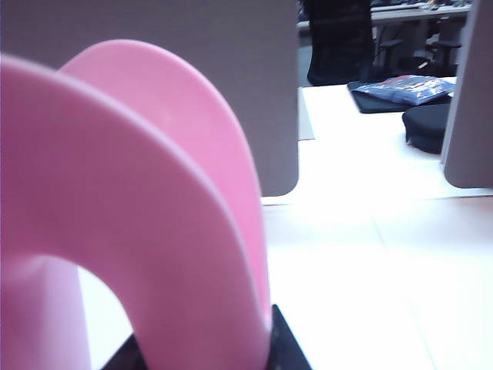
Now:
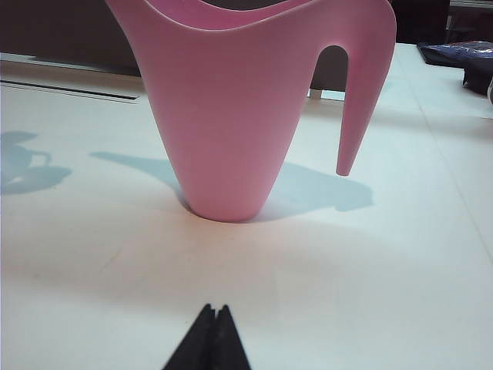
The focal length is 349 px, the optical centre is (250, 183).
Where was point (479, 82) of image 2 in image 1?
[423, 139]
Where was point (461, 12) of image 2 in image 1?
[384, 23]
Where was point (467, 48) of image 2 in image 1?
[400, 88]
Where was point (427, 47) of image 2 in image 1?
[359, 89]
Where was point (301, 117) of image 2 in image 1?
hidden
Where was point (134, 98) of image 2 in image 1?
out of view
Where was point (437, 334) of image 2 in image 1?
out of view
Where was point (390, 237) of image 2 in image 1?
out of view
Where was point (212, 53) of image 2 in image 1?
out of view
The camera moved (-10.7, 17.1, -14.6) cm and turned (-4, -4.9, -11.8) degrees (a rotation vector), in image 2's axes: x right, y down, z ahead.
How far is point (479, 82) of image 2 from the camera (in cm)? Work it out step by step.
Same point in image 1: (423, 139)
Lens distortion: small
Without the rotation = (423, 139) rotated by (4, 4.9, 11.8) degrees = (472, 153)
Shift in y = 153 - 82 = 71 px
Pixels from centre = 153 - 183 = -30 px
Depth = (focal length · move down - pixels from centre · move ahead) / shift = (349 · 17.1 - (-30) · (-14.6)) / 71 = (5967.9 - 438) / 71 = 5529.9 / 71 = 77.9 cm
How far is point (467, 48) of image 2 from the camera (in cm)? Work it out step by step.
Same point in image 1: (400, 88)
Lens distortion: small
Without the rotation = (400, 88) rotated by (4, 4.9, 11.8) degrees = (460, 95)
Shift in y = 95 - 48 = 47 px
Pixels from centre = 95 - 183 = -88 px
Depth = (focal length · move down - pixels from centre · move ahead) / shift = (349 · 17.1 - (-88) · (-14.6)) / 47 = (5967.9 - 1284.8) / 47 = 4683.1 / 47 = 99.6 cm
